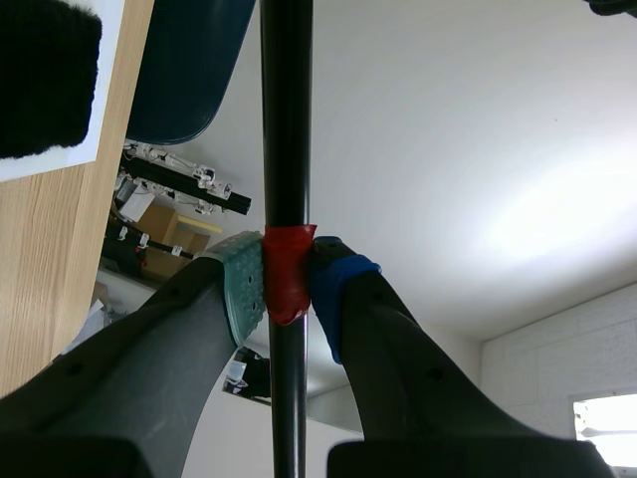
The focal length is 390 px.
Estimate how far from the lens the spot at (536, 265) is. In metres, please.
Roughly 1.95 metres.
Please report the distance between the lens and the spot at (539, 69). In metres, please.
Roughly 1.16 metres.
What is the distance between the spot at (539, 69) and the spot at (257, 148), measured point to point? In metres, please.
Roughly 1.11 metres.
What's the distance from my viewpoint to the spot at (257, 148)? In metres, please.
Roughly 1.73 metres.
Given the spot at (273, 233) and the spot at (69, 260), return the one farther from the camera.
The spot at (69, 260).
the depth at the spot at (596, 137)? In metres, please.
Roughly 1.29 metres.
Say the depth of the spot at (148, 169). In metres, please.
Roughly 1.86 metres.
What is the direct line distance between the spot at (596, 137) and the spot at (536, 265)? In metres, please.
Roughly 0.83 metres.
